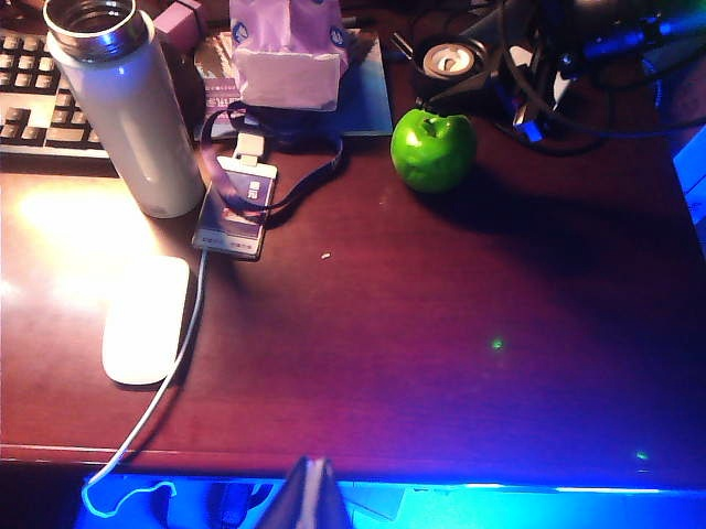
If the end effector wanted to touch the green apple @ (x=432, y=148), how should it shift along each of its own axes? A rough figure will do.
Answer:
Right by 0.07 m, down by 0.05 m, forward by 0.39 m
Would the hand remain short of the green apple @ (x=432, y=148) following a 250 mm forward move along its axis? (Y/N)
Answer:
Y
